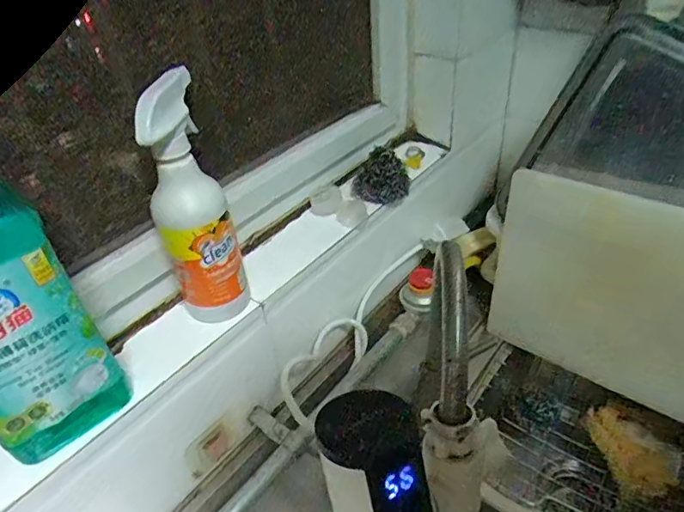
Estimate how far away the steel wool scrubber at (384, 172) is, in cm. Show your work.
Endpoints: (380, 146), (380, 205)
Physical span ≈ 7.5 cm
Apparent span = 205 - 146 = 59 px
Focal length ≈ 500 px
Distance = focal length · physical span / apparent span = 500 · 7.5 / 59 = 63.6 cm
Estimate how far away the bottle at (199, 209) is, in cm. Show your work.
Endpoints: (152, 82), (222, 321)
Physical span ≈ 22.6 cm
Apparent span = √((222 - 152)² + (321 - 82)²) = 249 px
Distance = focal length · physical span / apparent span = 500 · 22.6 / 249 = 45.4 cm
